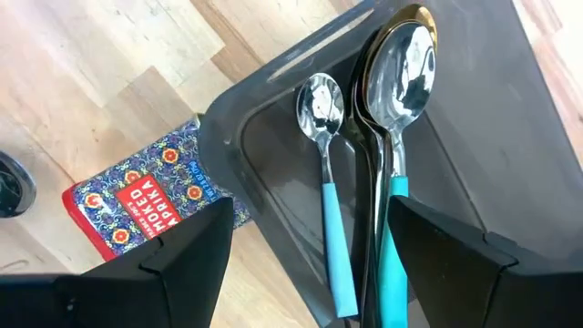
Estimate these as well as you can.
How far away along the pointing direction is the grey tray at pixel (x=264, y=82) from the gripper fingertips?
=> 4.0 in or so.
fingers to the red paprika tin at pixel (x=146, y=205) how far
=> Something like 4.3 in.
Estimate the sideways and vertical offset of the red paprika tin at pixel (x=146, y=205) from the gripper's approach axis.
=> Go 3.6 in left and 1.0 in down.
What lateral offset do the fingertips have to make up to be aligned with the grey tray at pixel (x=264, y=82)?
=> Should be 1.1 in left.
